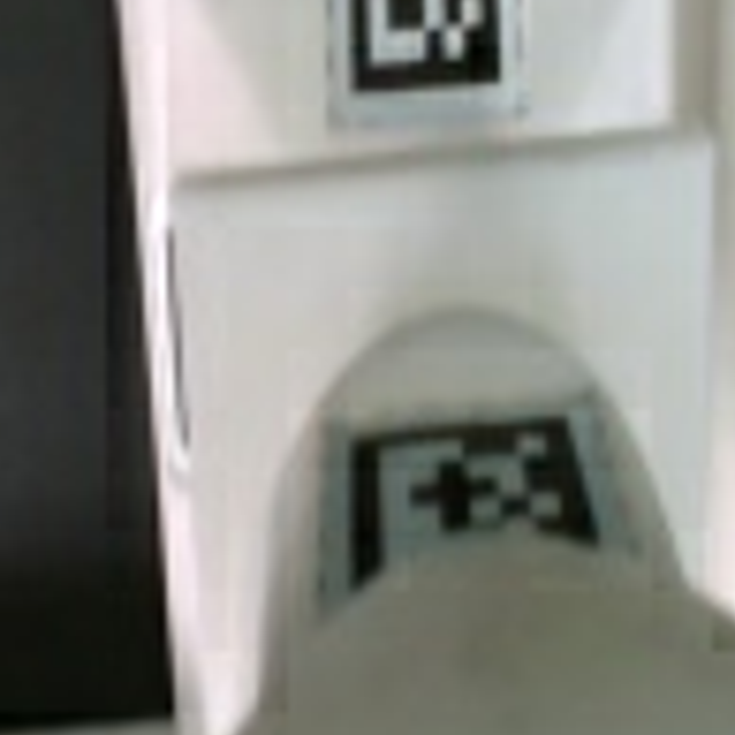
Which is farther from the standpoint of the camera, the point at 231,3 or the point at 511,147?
the point at 231,3

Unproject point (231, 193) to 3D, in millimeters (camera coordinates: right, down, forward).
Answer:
(-14, -10, 122)

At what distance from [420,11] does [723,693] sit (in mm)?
101

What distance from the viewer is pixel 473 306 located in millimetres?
121

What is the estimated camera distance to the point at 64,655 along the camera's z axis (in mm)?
203

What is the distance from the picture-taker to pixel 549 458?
0.337 feet

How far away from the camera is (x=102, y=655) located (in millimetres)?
203

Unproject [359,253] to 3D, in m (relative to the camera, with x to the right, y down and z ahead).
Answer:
(-0.001, -0.007, 0.122)

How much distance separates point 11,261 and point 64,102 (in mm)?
17

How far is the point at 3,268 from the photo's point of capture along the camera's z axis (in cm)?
18.9

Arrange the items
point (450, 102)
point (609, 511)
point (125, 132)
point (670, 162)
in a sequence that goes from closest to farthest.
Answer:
point (609, 511)
point (670, 162)
point (450, 102)
point (125, 132)

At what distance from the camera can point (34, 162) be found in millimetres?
185

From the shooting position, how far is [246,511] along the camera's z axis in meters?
0.128

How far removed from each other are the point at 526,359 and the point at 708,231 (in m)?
0.022

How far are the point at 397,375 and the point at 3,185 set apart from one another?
9.4 cm

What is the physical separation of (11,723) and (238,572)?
0.091 meters

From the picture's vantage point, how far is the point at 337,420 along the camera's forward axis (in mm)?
112

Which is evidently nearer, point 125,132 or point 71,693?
point 125,132

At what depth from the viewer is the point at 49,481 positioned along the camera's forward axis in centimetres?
19.6

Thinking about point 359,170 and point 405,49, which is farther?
point 405,49

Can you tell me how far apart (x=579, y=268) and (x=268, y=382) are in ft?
0.108

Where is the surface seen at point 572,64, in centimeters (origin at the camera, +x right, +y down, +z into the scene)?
(2.7, -2.3, 15.9)

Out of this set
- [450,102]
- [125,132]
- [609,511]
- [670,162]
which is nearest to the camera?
[609,511]
